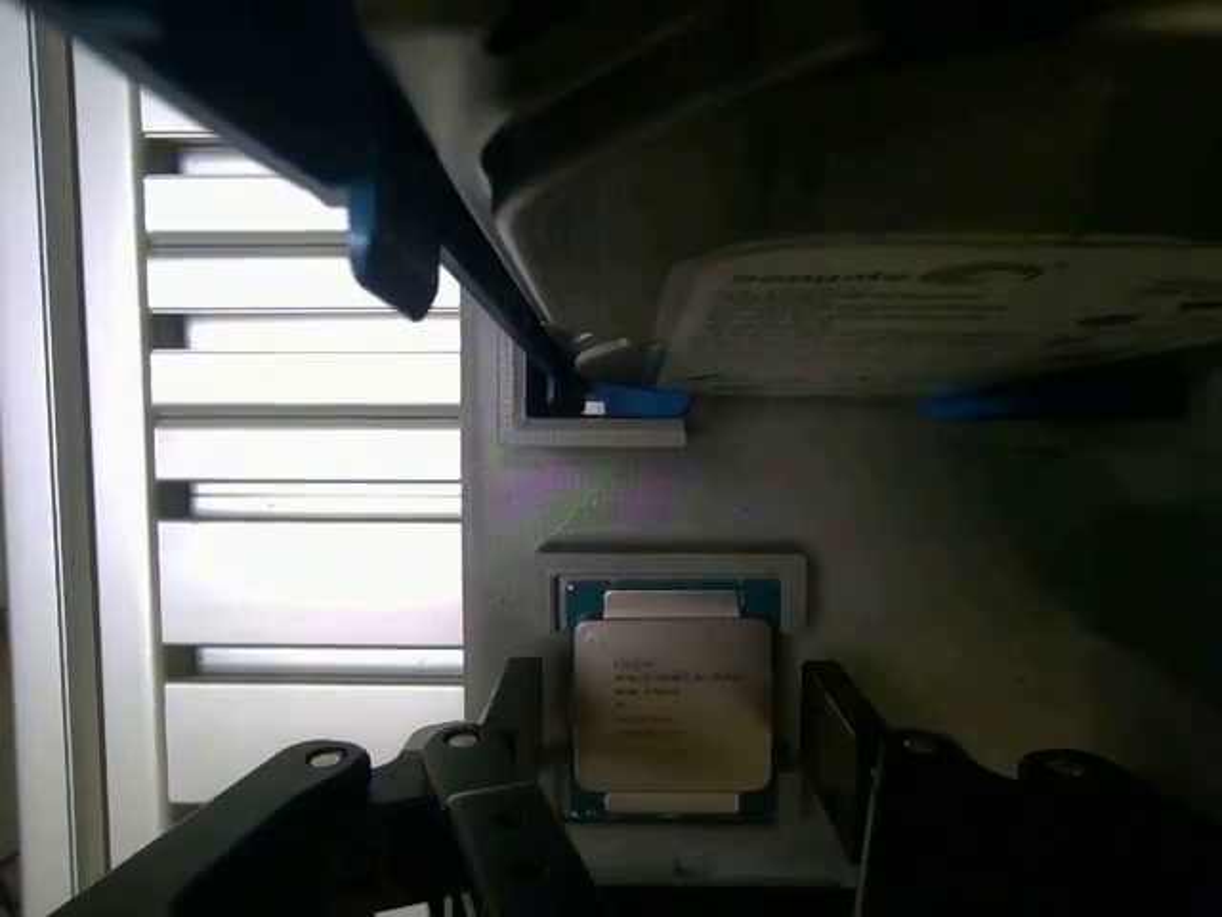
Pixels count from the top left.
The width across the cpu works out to 4.3 centimeters.
